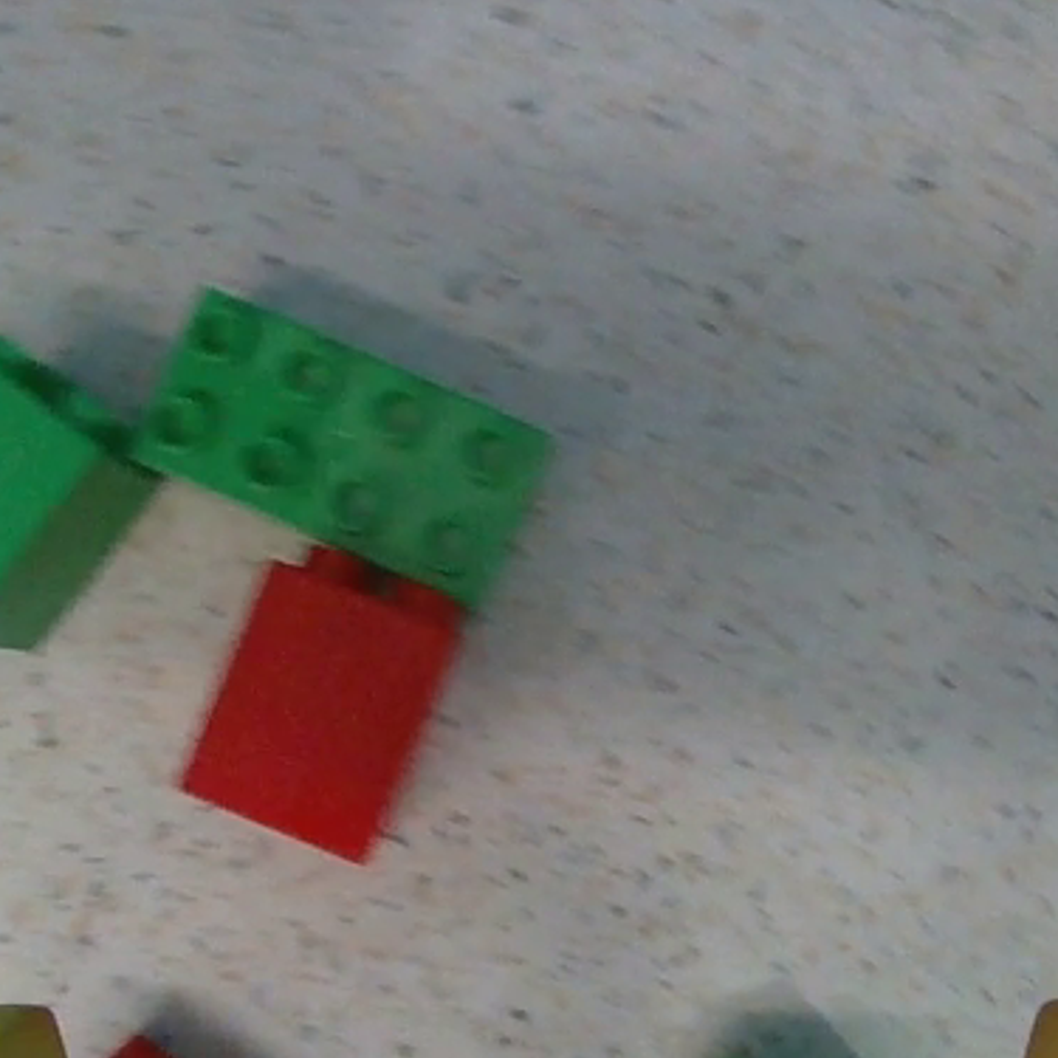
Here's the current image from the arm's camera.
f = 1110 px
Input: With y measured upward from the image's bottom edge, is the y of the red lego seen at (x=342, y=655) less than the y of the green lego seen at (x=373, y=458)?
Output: yes
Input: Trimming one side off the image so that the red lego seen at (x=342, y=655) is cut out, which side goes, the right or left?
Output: left
